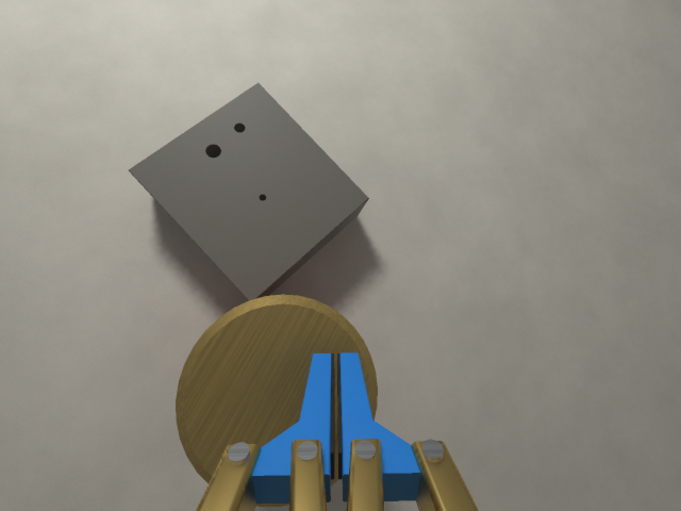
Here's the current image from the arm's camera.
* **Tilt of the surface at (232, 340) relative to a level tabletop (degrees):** 0
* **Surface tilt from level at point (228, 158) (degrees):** 0
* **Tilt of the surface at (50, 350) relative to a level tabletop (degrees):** 0
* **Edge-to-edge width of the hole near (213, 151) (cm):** 1
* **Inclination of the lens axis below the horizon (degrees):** 75
